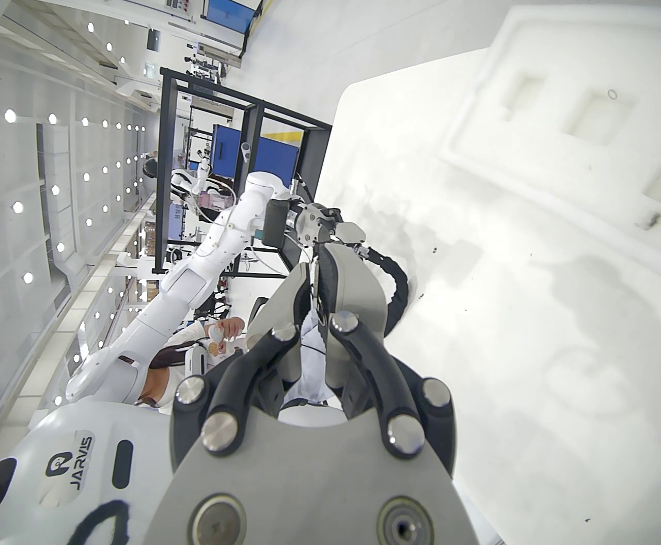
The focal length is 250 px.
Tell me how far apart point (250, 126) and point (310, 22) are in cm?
207.2

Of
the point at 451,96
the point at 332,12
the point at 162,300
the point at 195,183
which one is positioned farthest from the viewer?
the point at 195,183

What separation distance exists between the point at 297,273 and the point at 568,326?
1.046ft

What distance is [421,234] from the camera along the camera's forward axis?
0.432m

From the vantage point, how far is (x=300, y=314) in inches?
4.35

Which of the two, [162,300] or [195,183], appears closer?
[162,300]

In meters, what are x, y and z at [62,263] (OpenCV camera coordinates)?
(-5.159, 0.030, 4.528)

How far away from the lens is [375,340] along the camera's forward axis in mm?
81

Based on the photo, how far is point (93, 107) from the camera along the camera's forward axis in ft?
15.252

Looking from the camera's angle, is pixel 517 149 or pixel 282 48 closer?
pixel 517 149

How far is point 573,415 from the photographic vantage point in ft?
0.779

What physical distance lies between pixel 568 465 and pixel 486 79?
0.475 m

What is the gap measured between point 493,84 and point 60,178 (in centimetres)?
656.1

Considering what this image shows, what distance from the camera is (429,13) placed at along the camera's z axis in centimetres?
107.5

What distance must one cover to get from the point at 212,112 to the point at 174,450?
17.444 ft

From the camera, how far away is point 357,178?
604mm

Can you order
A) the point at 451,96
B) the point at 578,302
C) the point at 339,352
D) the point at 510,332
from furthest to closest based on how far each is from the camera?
1. the point at 451,96
2. the point at 510,332
3. the point at 578,302
4. the point at 339,352

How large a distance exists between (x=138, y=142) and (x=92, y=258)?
2.885 meters

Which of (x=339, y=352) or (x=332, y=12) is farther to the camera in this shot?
(x=332, y=12)

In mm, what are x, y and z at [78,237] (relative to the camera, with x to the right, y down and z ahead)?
(-5159, -531, 4867)

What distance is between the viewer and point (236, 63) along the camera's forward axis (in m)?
4.802

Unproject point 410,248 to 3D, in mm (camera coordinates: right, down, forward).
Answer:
(158, -26, 452)

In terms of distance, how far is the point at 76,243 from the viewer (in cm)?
484.4
